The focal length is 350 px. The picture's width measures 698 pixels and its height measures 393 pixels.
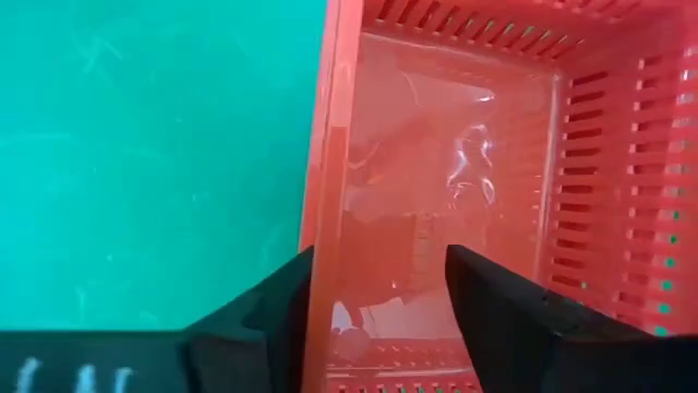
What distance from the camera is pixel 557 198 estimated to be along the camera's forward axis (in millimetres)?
164

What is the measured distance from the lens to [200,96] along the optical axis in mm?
174

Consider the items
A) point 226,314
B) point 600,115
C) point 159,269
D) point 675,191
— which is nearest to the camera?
point 226,314

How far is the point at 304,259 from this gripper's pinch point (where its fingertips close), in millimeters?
28

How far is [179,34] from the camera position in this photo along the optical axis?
0.173 m

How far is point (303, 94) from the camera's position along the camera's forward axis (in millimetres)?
172

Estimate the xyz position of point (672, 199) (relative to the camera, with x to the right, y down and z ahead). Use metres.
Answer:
(0.115, 0.001, 0.125)

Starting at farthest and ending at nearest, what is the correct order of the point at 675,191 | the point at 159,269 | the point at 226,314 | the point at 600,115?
the point at 159,269 → the point at 600,115 → the point at 675,191 → the point at 226,314

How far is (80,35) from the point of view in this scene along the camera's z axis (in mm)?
175

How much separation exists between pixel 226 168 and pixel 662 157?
18.3 centimetres

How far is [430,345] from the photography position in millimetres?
159

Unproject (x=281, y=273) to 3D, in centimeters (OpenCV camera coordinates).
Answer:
(-1.6, 1.8, 8.2)

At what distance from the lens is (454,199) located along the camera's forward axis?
0.159m

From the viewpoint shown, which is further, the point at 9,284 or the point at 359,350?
the point at 9,284

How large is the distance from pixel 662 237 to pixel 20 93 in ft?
0.964

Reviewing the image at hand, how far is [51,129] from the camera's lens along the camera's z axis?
178mm

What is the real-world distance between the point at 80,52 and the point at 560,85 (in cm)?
23.5

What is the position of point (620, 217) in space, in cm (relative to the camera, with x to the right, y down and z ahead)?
(10.8, 0.8, 14.0)

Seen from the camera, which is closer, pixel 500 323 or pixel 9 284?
pixel 500 323

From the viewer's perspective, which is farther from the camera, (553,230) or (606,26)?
(553,230)

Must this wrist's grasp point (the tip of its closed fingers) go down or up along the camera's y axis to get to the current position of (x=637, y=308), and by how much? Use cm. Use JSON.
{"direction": "down", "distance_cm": 2.3}

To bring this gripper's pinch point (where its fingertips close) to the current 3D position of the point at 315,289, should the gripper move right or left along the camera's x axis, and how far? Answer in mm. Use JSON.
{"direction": "left", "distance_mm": 18}

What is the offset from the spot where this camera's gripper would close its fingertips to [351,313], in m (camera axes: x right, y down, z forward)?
(-0.010, 0.031, 0.041)

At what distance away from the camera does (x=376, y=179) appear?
0.493ft

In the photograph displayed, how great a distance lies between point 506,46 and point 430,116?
0.045 meters

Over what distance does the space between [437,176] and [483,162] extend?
0.023m
